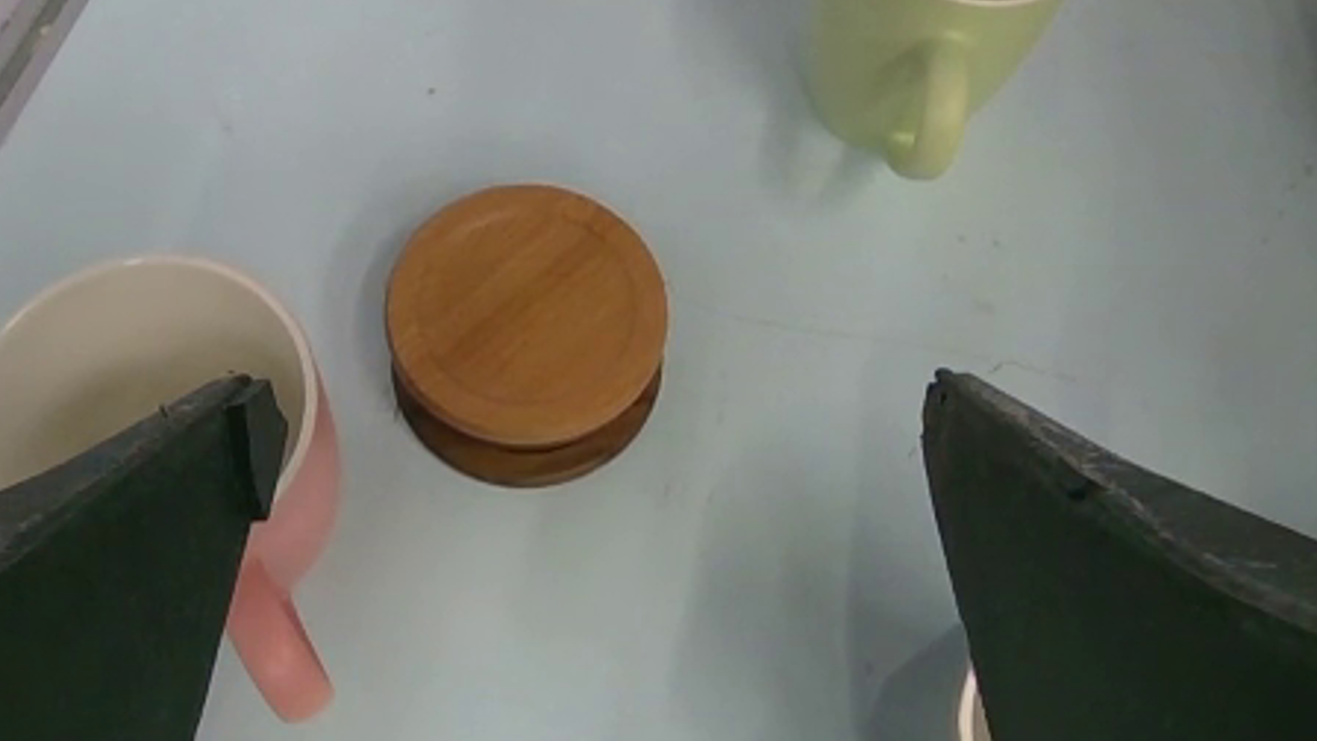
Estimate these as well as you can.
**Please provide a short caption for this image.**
Gripper above mugs and wooden discs

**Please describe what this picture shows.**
Two dark gripper fingers reach over a pale surface holding round wooden pieces stacked together, a pink mug, a green mug and a partly visible item with a light rim.

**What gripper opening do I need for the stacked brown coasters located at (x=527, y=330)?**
8.7cm

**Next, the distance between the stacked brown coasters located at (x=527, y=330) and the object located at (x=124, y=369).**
11.8cm

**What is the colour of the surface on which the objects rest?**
Pale blue-grey

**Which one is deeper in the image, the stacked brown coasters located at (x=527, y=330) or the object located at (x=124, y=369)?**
the stacked brown coasters

